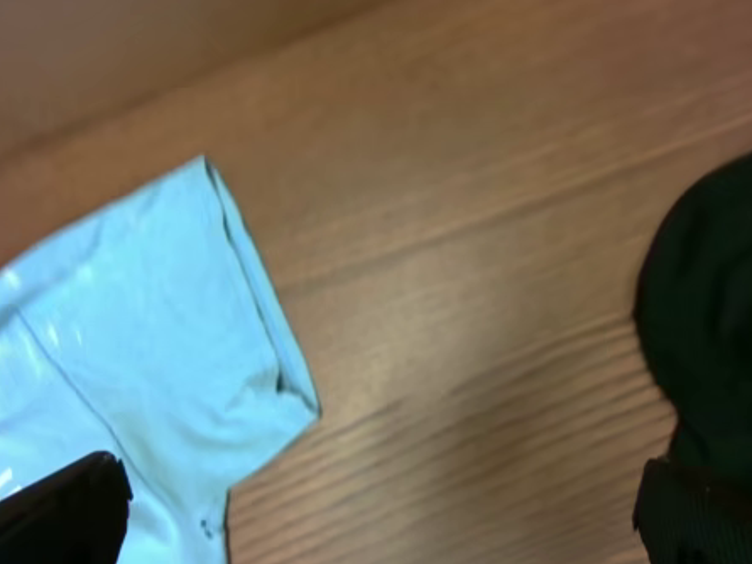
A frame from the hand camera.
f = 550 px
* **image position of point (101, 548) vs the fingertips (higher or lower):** lower
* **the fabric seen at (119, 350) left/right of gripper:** left
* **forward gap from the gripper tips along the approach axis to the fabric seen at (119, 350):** 0.231 meters
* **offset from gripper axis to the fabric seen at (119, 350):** 0.173 meters left, then 0.117 meters down
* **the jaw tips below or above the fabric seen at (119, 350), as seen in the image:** below
